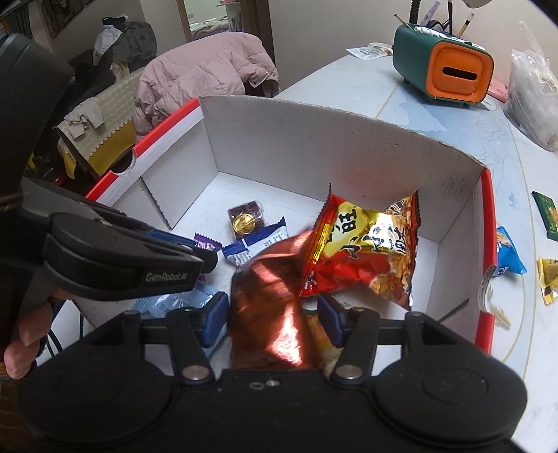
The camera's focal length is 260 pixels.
Tell which is farther away: the spot at pixel (332, 320) or the spot at pixel (275, 18).
(1) the spot at pixel (275, 18)
(2) the spot at pixel (332, 320)
Answer: (1) the spot at pixel (275, 18)
How far does the camera sit from the spot at pixel (419, 83)?
(1) 142.8 centimeters
(2) 73.1 centimeters
(3) 279.0 centimeters
(4) 37.4 centimeters
Answer: (4) 37.4 centimeters
Need to know if the spot at pixel (315, 252) is further from the camera than the spot at pixel (242, 29).
(1) No
(2) Yes
Answer: (1) No
Give an estimate of the distance between the spot at pixel (419, 83) and the spot at pixel (332, 320).
(1) 9.9 centimeters
(2) 16.9 centimeters
(3) 29.0 centimeters
(4) 49.6 centimeters
Answer: (4) 49.6 centimeters
